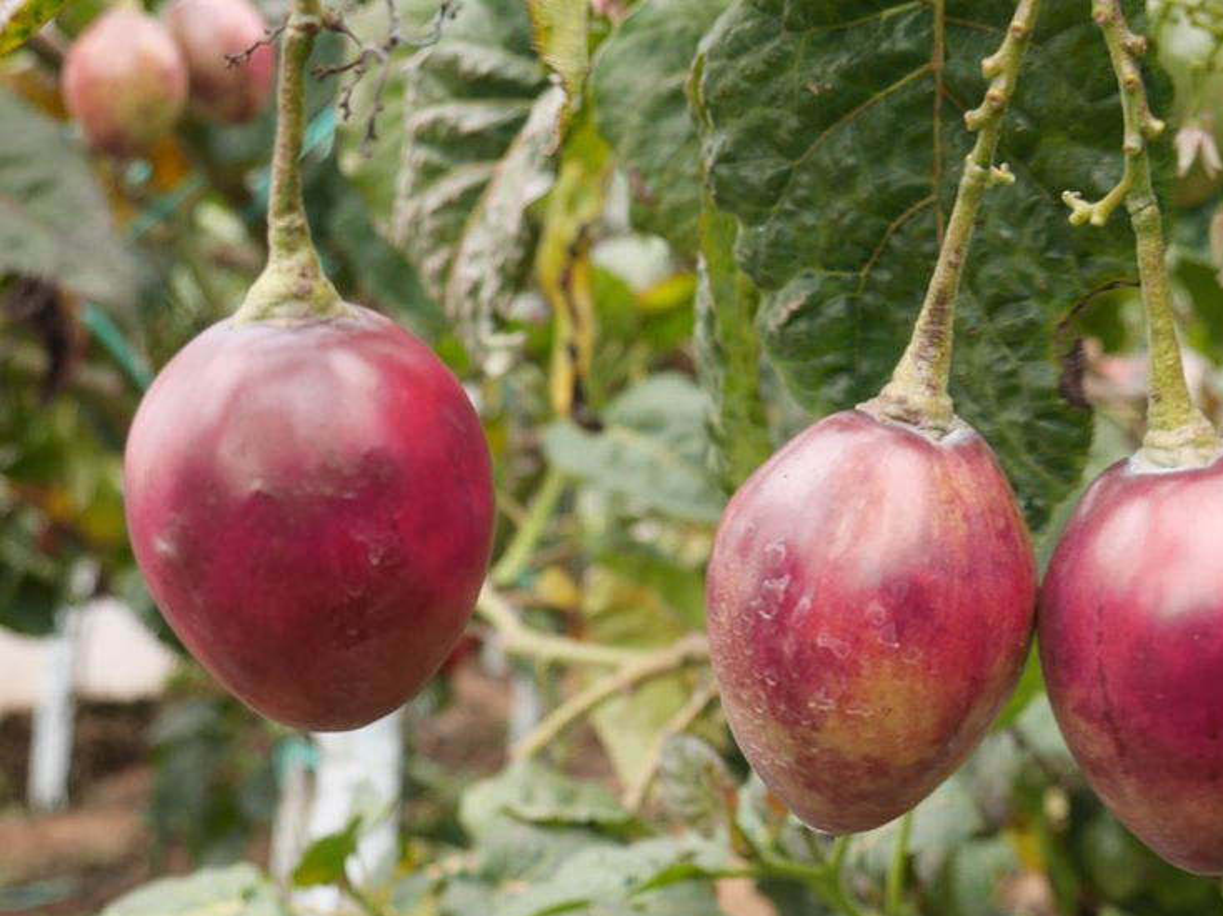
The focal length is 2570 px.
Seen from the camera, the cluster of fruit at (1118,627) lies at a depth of 15.6 inches.
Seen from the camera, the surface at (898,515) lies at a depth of 15.6 inches.
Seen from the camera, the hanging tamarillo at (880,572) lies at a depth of 15.5 inches.
